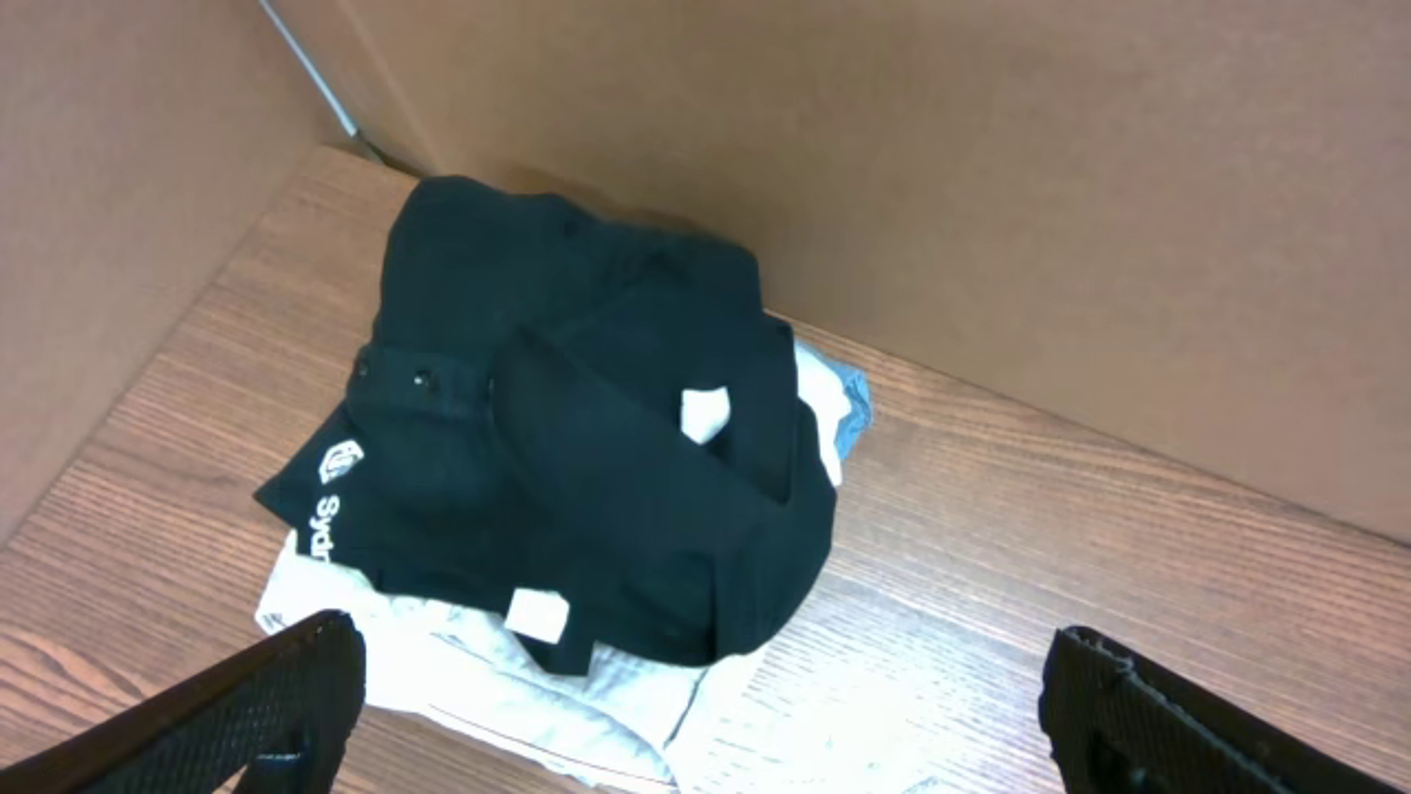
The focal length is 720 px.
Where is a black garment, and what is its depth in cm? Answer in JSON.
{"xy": [532, 481], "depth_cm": 32.5}
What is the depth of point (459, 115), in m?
0.437
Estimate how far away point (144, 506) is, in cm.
45.1
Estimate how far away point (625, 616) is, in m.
0.341
